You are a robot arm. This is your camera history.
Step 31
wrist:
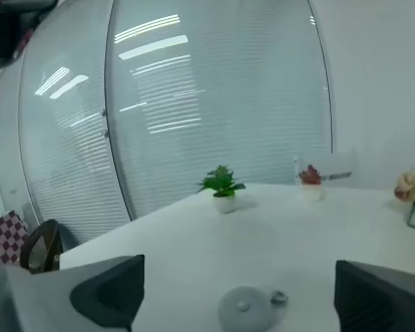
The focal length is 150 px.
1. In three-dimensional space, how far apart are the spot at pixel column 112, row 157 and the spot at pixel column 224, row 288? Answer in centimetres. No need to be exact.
78
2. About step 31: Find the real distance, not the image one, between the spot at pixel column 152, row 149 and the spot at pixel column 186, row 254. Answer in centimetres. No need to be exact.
58
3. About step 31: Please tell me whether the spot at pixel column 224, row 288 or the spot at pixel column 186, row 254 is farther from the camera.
spot at pixel column 186, row 254
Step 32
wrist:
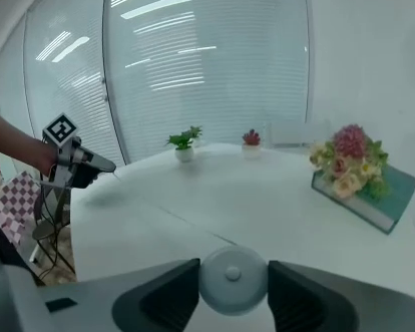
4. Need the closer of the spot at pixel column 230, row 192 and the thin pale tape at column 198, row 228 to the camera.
thin pale tape at column 198, row 228
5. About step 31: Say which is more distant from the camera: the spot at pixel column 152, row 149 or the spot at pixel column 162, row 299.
spot at pixel column 152, row 149
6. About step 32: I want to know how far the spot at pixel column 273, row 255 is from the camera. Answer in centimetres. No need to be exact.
16
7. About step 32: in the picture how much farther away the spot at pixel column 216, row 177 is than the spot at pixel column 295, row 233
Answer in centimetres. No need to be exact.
20
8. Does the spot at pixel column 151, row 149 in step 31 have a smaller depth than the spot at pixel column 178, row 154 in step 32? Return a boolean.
False
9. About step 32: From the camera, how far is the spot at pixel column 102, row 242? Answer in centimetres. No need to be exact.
22
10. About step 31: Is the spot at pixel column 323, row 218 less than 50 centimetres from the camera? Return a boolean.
True
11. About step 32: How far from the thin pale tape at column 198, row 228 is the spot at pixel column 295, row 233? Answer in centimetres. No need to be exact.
15
